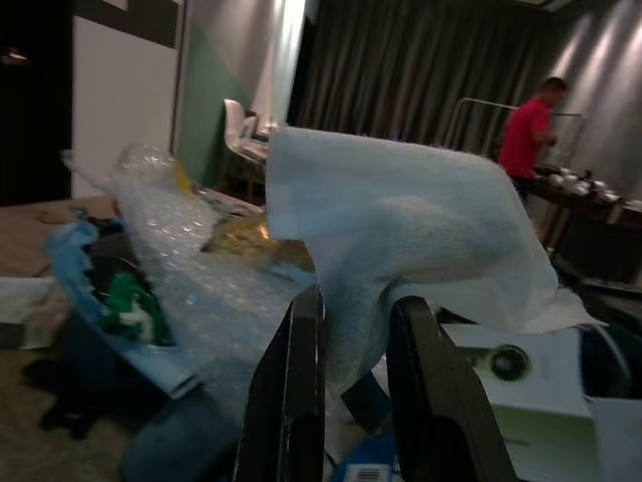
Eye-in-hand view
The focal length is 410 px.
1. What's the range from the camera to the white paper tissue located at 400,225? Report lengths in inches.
3.7in.
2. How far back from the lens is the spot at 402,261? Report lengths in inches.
3.7in.
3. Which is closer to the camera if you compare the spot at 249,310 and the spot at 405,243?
The spot at 405,243.
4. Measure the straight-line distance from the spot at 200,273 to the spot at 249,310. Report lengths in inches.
1.7in.
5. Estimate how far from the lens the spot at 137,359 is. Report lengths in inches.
9.1in.
